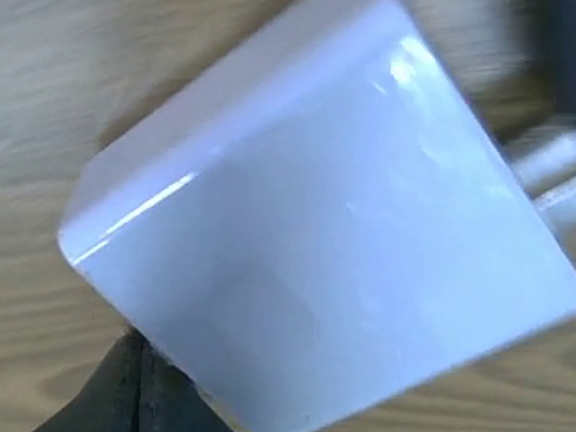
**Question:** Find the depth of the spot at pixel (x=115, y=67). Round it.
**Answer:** 12 centimetres

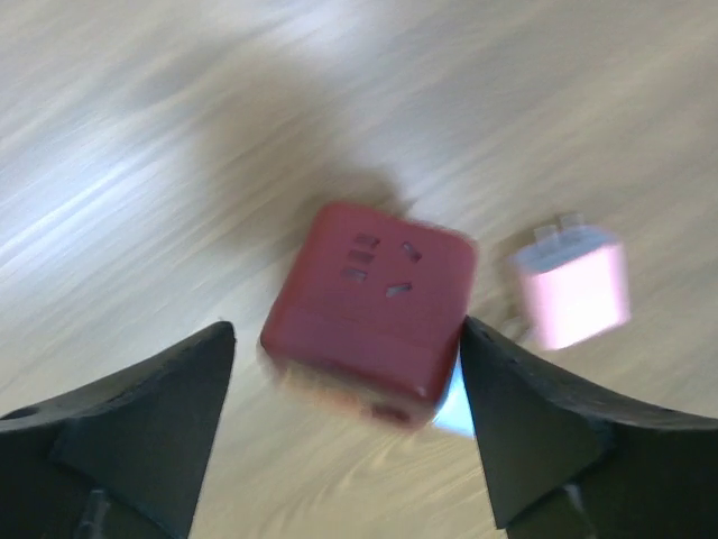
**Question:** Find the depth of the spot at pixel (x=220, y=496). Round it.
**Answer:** 23 centimetres

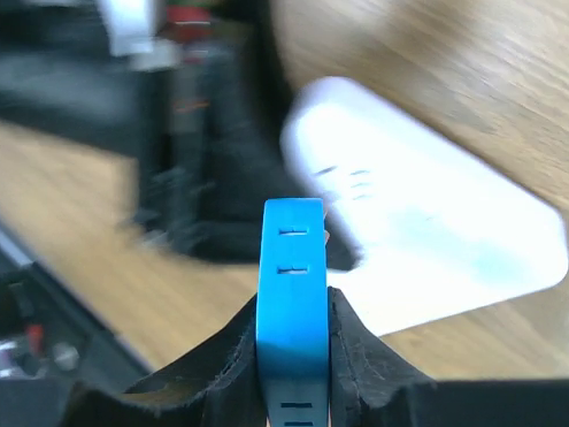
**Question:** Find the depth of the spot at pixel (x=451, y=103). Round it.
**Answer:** 23 centimetres

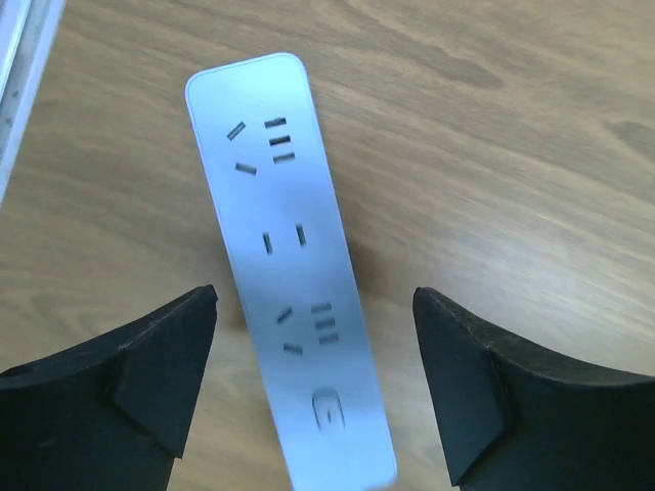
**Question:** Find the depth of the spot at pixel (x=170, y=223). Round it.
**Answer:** 17 centimetres

